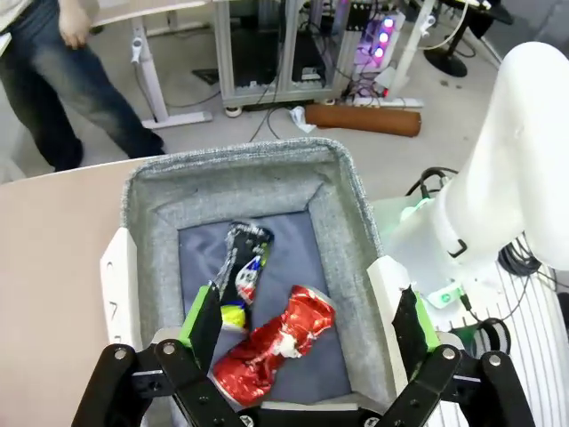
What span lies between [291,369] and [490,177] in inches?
11.28

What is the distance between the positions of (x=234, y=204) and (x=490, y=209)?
0.947ft

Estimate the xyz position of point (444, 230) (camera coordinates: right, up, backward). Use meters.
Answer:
(0.201, -0.016, -0.373)

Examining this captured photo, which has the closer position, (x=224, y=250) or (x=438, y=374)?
(x=438, y=374)

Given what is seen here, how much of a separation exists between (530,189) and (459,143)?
1.66 meters

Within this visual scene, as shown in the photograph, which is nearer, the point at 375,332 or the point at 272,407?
the point at 272,407

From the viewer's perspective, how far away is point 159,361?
0.300 ft

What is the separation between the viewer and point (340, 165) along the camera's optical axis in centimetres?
32.6

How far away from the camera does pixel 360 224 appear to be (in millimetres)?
303

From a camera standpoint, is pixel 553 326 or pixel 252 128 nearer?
pixel 553 326

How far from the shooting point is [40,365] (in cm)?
27.7

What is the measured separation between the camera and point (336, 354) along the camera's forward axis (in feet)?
1.05

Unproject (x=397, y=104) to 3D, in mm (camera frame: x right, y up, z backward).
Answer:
(638, 639, -1664)

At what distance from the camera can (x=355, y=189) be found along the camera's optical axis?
301mm

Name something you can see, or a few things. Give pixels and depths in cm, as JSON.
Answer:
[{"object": "printed can", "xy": [242, 277], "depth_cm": 30.1}, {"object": "basket", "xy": [241, 162], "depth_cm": 31.5}, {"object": "red can", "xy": [271, 350], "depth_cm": 27.7}]

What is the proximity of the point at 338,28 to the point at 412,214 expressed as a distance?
1204 millimetres

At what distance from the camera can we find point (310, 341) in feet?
0.97

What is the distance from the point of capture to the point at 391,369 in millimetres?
269
